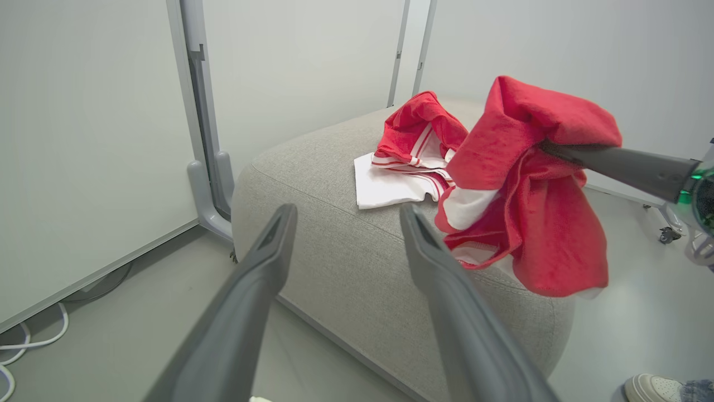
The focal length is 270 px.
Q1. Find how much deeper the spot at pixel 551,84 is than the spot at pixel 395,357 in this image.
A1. 68.4 cm

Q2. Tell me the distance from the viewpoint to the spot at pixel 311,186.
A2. 41.7 cm

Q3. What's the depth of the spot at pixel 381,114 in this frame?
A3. 76.1 cm

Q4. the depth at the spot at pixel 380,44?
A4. 120.4 cm

